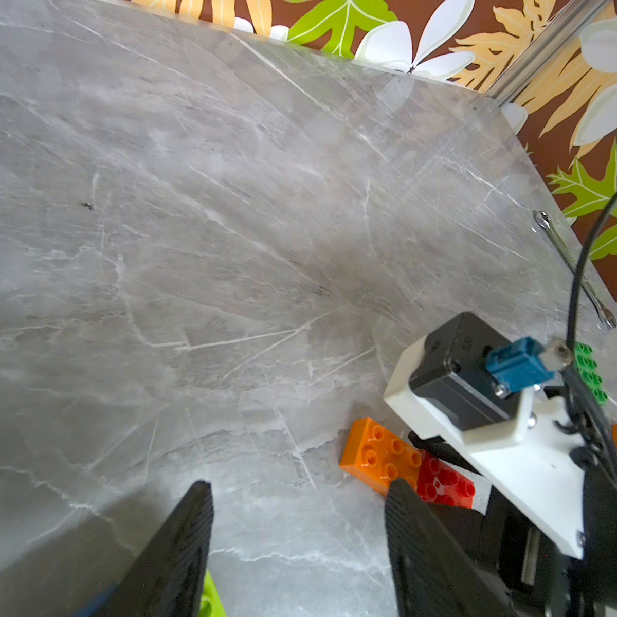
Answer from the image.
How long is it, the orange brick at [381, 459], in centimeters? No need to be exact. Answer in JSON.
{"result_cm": 5}
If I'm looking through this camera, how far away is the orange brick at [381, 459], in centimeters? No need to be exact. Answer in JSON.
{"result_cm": 22}
